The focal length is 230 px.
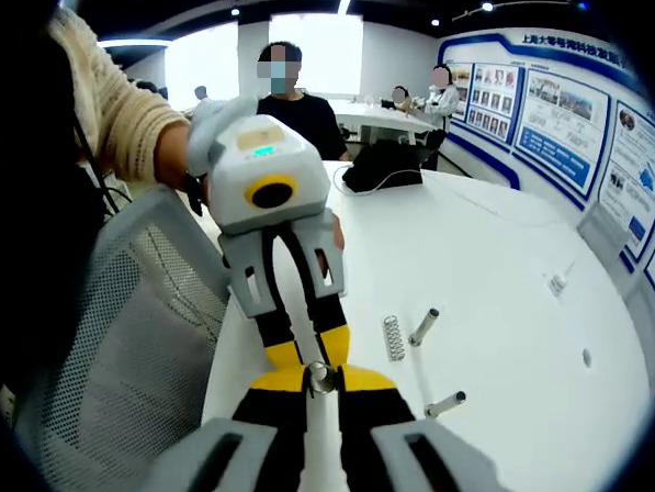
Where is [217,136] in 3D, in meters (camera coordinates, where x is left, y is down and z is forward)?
(0.059, -0.060, 0.105)

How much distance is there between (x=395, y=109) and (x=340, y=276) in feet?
10.828

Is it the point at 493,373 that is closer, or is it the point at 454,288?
the point at 493,373

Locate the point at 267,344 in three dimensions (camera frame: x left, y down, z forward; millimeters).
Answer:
(39, 63, 136)

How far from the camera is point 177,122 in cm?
20.4

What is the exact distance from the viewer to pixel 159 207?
0.680 feet

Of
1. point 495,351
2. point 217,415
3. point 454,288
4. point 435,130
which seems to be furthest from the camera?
point 435,130

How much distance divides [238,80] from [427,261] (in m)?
4.594

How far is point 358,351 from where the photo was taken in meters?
0.225

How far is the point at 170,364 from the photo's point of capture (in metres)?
0.193

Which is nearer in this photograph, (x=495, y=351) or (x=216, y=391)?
(x=216, y=391)

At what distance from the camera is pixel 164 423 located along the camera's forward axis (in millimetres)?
135

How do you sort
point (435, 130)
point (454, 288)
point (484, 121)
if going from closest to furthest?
1. point (454, 288)
2. point (435, 130)
3. point (484, 121)

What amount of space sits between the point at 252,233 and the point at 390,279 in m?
0.214

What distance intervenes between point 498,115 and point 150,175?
3280 millimetres

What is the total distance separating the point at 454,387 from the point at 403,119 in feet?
7.108

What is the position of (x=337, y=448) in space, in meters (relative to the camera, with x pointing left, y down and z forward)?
(-0.010, 0.177, 0.144)

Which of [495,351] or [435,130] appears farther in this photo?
[435,130]

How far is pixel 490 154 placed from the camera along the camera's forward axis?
2.257m

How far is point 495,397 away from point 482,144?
332.8cm

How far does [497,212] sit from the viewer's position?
1.668 ft

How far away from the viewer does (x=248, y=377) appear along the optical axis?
0.195m

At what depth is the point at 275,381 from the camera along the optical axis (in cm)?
8.0
